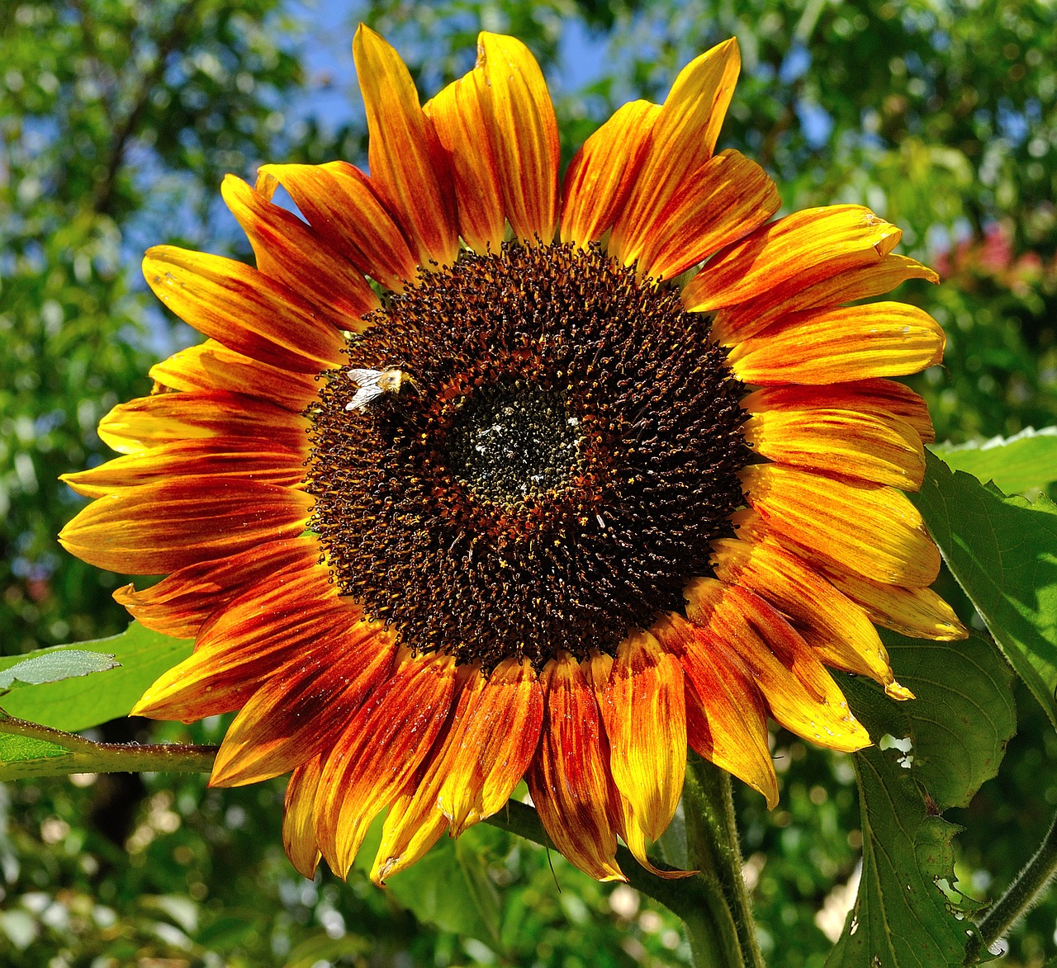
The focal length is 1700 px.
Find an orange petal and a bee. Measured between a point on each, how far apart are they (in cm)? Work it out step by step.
Orange petal: at (182, 524), depth ≈ 30.5 cm
Bee: at (377, 384), depth ≈ 31.1 cm
Offset across the image ≈ 4.3 cm
Depth offset = 31.1 − 30.5 = 0.6 cm
Total distance = √(offset across the image² + depth offset²) = √(4.3² + 0.6²) = 4.3 cm
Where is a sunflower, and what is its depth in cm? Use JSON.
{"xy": [524, 470], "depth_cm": 31.8}
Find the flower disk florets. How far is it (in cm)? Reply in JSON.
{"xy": [527, 458], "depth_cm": 31.7}
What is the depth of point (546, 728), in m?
0.288
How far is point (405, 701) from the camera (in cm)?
29.9
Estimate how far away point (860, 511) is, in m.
0.270
